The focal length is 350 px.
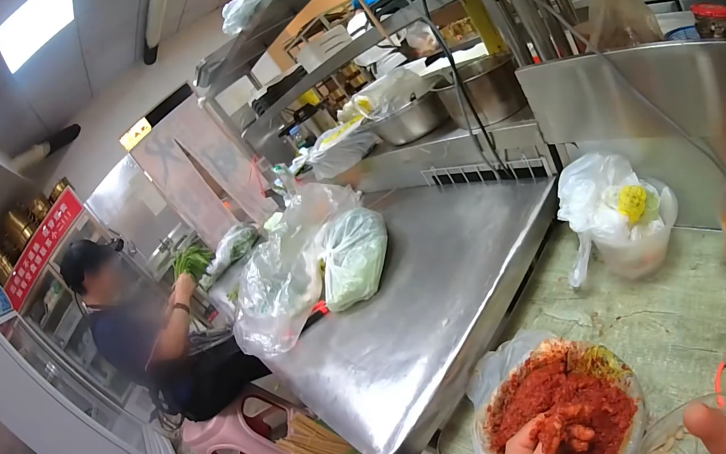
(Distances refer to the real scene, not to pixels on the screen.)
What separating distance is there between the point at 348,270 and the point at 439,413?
336 millimetres

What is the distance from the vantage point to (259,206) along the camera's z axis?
3.884 m

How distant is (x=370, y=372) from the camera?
1.691 feet

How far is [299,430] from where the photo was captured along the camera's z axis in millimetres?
996

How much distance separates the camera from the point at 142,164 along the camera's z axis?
3268 mm

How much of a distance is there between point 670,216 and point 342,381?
0.602m

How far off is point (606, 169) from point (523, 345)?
322 mm

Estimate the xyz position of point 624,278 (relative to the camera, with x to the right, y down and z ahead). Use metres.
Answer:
(0.434, 0.078, 0.462)

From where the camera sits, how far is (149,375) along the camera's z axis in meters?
1.026

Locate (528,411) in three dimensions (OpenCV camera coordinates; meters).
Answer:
(0.203, 0.232, 0.362)

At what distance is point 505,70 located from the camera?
616mm

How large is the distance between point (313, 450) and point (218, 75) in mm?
1497

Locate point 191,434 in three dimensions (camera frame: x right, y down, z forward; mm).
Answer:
(-725, 774, 1096)

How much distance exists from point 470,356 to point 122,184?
152.68 inches

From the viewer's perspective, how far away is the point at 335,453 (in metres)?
0.894

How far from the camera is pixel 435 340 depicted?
0.489 metres

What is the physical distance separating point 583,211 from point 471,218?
269 millimetres

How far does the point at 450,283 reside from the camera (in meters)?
0.580
